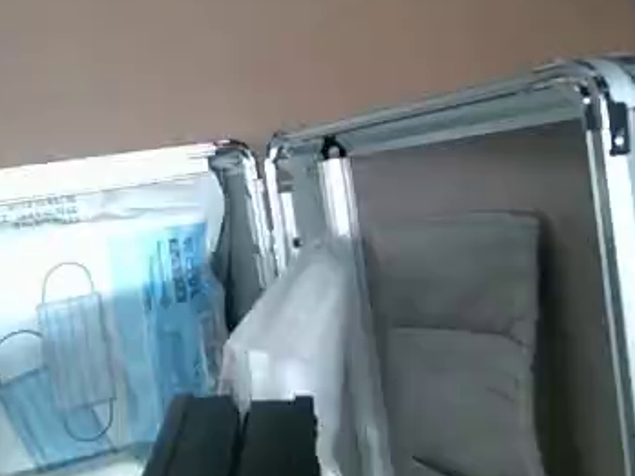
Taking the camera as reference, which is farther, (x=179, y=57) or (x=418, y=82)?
(x=418, y=82)

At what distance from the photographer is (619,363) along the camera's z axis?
179 millimetres

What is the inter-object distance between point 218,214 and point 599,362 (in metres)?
0.177

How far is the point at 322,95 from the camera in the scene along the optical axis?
0.458 m

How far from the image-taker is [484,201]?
247mm

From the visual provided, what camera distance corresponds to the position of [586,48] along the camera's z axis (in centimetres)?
58.1

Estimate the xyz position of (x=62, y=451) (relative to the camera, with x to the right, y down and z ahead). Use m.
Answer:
(-0.106, 0.089, 0.292)

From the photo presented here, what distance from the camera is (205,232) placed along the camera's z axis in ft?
1.038

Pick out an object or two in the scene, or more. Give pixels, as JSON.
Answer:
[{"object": "flat clear packet", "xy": [90, 338]}]

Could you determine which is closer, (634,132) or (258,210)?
(634,132)

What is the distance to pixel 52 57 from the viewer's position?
1.233 ft

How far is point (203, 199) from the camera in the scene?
31.7 centimetres

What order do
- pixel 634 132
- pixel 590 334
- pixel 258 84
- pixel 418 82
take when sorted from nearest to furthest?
pixel 634 132, pixel 590 334, pixel 258 84, pixel 418 82

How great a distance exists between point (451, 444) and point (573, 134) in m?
0.132

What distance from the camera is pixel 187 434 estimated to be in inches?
5.12

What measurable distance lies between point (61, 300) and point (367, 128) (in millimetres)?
143

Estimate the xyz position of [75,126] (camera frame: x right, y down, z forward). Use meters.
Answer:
(-0.134, -0.062, 0.382)

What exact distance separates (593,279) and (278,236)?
0.449ft
